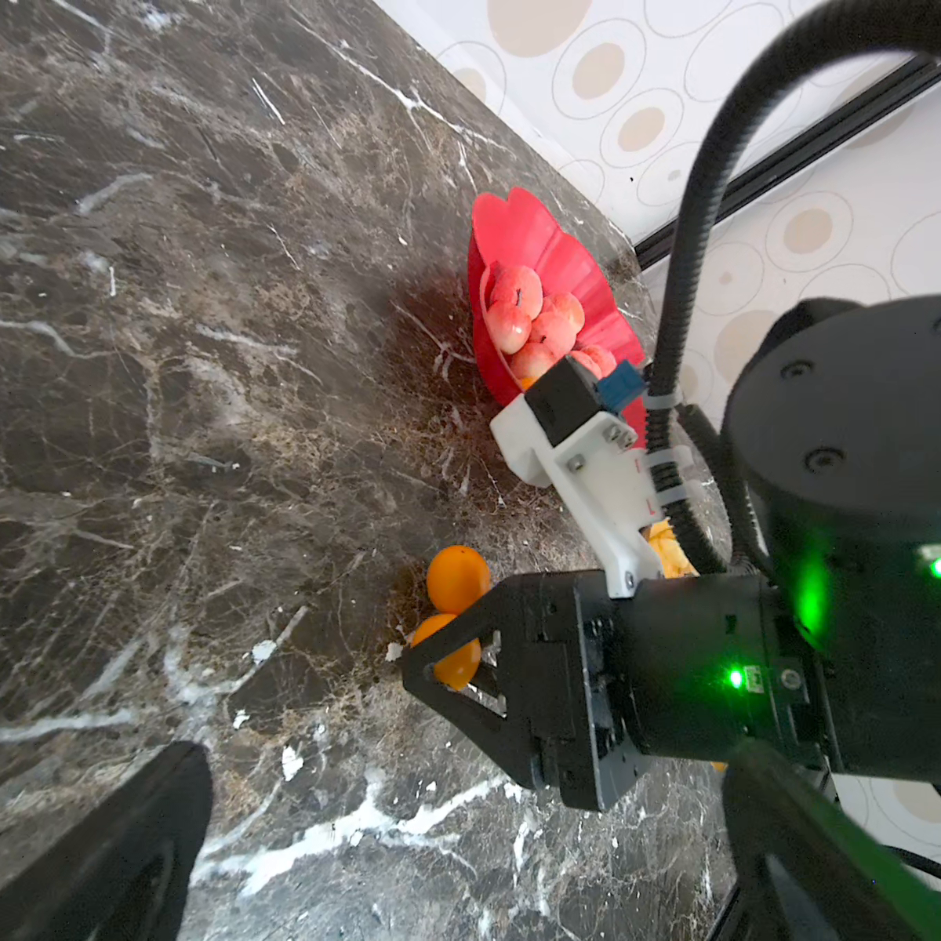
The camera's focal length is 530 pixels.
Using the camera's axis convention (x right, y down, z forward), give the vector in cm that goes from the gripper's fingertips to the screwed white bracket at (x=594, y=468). (5.2, -5.1, 11.8)
